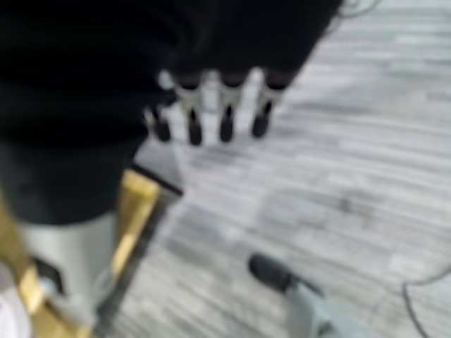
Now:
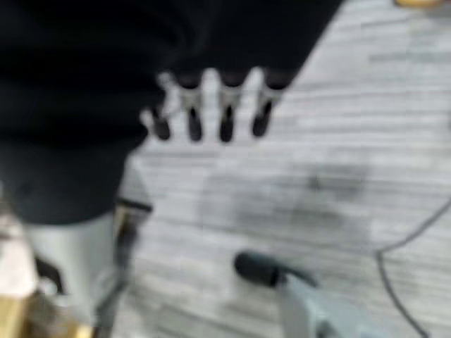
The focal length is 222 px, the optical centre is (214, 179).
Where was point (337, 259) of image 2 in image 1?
[349, 282]
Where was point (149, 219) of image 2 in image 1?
[178, 202]
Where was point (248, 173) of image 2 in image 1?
[280, 181]
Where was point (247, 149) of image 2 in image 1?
[283, 159]
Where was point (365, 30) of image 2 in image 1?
[429, 66]
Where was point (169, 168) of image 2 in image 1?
[206, 161]
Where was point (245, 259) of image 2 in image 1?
[260, 260]
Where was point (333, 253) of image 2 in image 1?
[347, 275]
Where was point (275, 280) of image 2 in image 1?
[286, 286]
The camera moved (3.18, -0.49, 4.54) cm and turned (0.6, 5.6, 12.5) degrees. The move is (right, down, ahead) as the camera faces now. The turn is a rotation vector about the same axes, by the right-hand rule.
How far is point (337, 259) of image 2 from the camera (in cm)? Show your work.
In image 1: (349, 282)
Lens distortion: small
Without the rotation = (349, 282) rotated by (-0.6, -5.6, -12.5) degrees = (339, 251)
Shift in y = 251 - 259 = -8 px, too small to triangulate
Depth by eye ~ 51.6 cm
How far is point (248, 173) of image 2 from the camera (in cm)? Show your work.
In image 1: (280, 181)
Lens distortion: small
Without the rotation = (280, 181) rotated by (-0.6, -5.6, -12.5) degrees = (256, 172)
Shift in x = 256 - 248 = 8 px, too small to triangulate
Depth by eye ~ 64.3 cm
